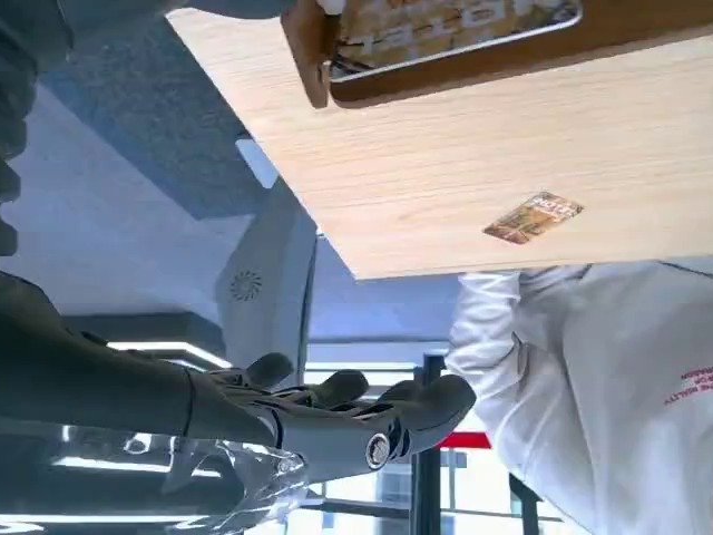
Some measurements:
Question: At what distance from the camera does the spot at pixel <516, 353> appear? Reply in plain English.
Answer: That's 82.4 cm.

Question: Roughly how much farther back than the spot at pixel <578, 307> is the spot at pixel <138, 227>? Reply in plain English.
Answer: By about 129.2 cm.

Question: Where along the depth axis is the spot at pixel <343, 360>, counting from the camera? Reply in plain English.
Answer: It's roughly 363.8 cm from the lens.

